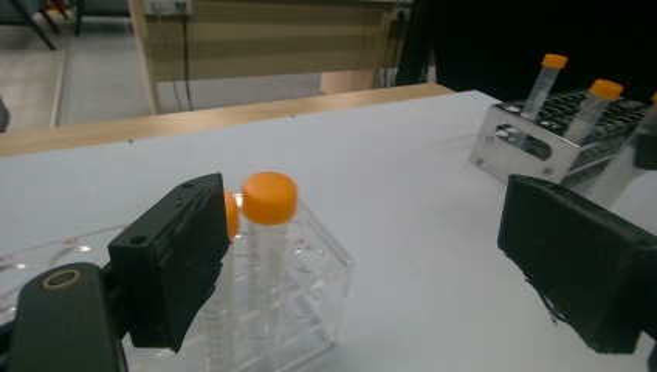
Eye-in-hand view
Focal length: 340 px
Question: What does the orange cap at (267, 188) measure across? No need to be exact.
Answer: 2 centimeters

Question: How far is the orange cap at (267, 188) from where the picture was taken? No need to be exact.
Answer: 13 centimeters

